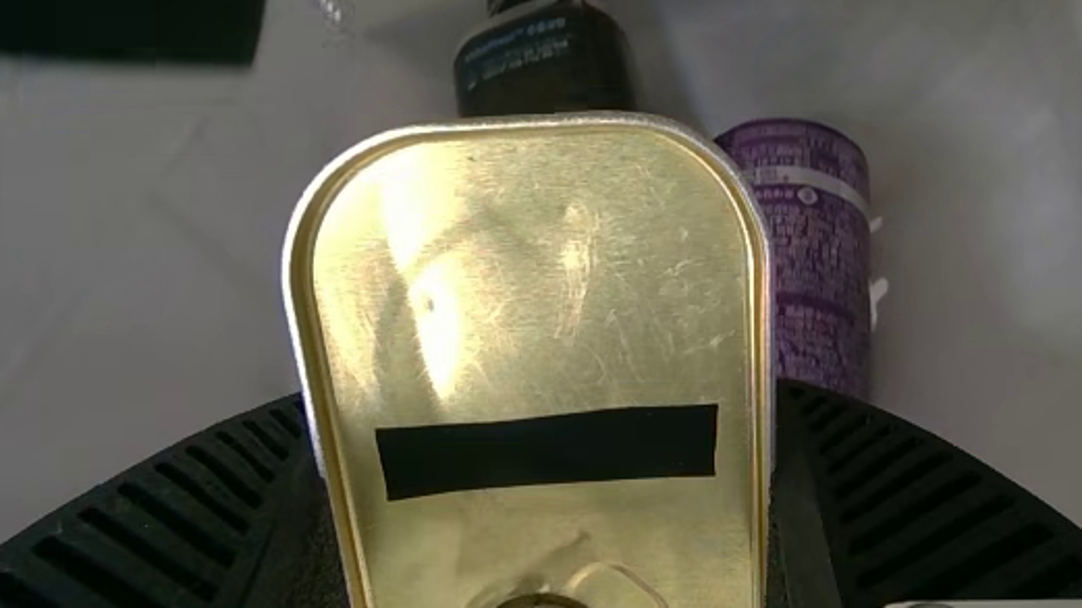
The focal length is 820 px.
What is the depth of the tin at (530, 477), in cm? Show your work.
Actual size ≈ 5.4 cm
Edge pixels: (330, 491), (771, 462)
Size in pixels = √((771 - 330)² + (491 - 462)²) = 442 px
Depth = focal length · actual size / size in pixels = 820 · 5.4 / 442 = 10.0 cm
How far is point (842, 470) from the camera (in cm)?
9.6
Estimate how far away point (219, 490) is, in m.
0.092
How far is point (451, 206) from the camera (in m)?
0.092
